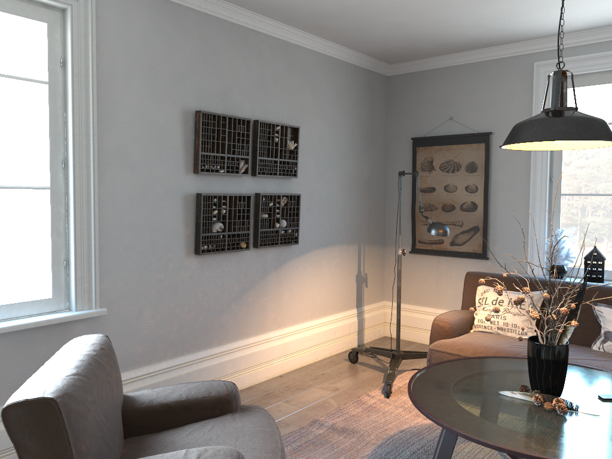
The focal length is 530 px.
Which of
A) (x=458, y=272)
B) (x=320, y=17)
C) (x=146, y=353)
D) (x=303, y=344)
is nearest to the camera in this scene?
(x=146, y=353)

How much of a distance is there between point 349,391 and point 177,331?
1.34 metres

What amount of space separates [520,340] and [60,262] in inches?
95.6

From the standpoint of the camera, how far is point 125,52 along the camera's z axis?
312cm

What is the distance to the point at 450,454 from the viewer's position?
237 centimetres

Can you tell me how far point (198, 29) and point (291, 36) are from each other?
3.02ft

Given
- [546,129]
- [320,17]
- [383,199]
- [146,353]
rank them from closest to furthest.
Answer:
[546,129], [146,353], [320,17], [383,199]

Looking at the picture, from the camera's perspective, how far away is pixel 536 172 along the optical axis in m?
4.47

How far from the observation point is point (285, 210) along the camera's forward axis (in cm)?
415

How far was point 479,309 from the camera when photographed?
4.03m

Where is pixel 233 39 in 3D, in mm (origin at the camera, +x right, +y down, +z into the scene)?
(-511, -1327, 3763)

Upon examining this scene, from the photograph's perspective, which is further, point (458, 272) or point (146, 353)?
point (458, 272)

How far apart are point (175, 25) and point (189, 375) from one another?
2.27 m

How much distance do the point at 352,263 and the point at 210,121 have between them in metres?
2.12

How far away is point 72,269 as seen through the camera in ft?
9.61

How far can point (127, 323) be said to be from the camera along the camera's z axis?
3.20 m

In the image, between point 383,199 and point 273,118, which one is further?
point 383,199

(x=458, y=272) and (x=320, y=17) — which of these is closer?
(x=320, y=17)

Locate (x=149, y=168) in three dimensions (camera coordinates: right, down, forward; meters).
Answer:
(-0.97, -0.35, 3.28)

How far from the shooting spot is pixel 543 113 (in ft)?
7.79

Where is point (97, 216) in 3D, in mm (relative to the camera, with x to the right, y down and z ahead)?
(-1174, -53, 2986)

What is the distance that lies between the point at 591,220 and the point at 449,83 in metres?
1.75

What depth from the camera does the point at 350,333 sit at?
4.98 meters
